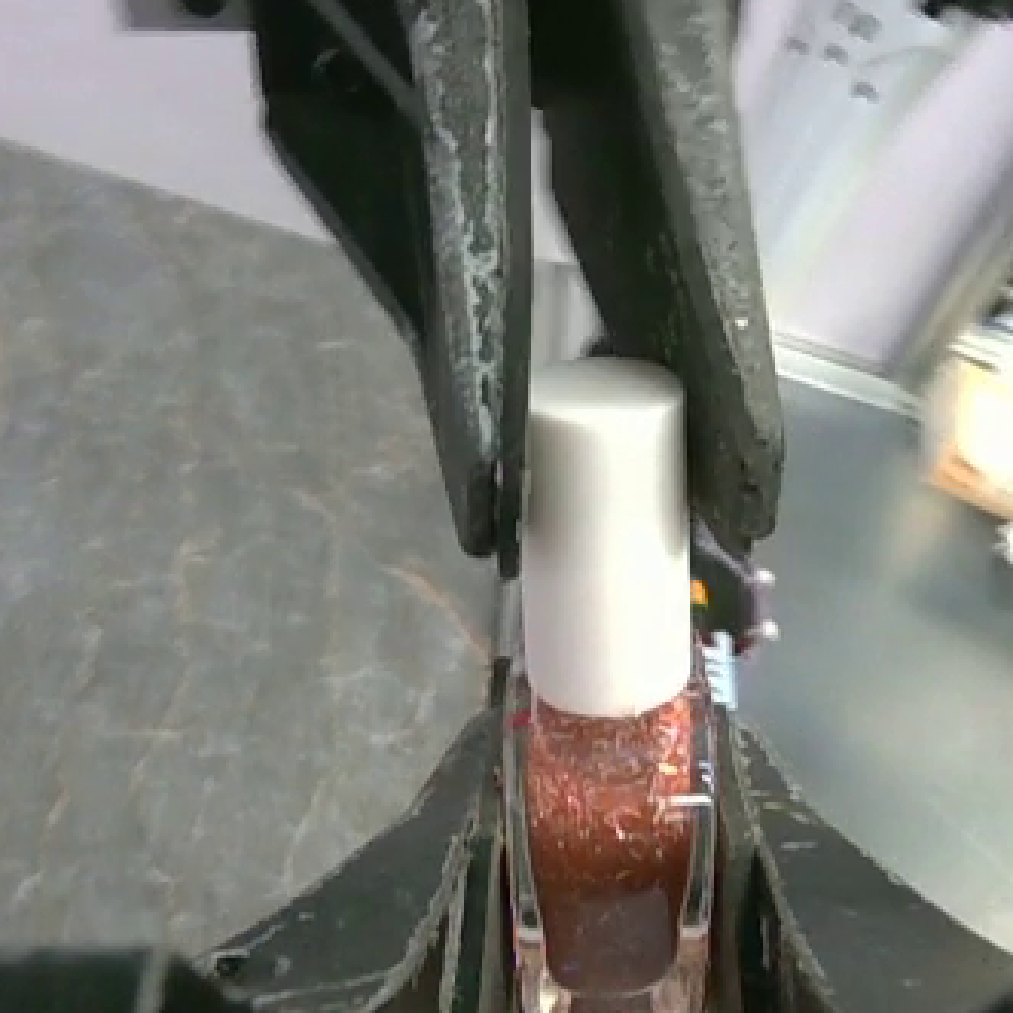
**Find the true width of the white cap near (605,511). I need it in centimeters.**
~1.4 centimetres

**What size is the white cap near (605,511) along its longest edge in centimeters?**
~3.2 centimetres

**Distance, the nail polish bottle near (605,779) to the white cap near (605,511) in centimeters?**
~2.5 centimetres

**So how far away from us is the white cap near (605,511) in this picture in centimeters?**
~10.0 centimetres

